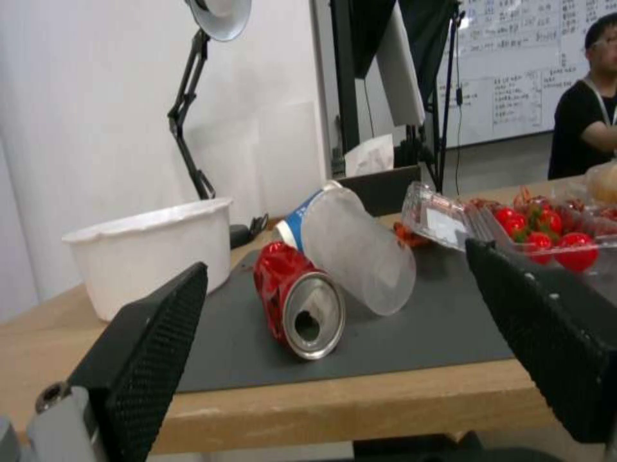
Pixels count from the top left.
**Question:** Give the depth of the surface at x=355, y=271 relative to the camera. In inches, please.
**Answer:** It's roughly 11.6 in from the lens.

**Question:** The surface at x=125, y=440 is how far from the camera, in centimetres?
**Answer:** The camera is 7.6 cm from the surface at x=125, y=440.

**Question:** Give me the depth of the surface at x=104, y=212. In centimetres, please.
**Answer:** It's about 91.4 cm away.

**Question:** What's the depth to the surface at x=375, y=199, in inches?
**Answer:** 28.8 in from the camera.

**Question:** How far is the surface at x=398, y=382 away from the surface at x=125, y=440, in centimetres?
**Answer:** It comes to 17.5 cm.

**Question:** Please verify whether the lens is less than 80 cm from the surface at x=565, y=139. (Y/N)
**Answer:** N

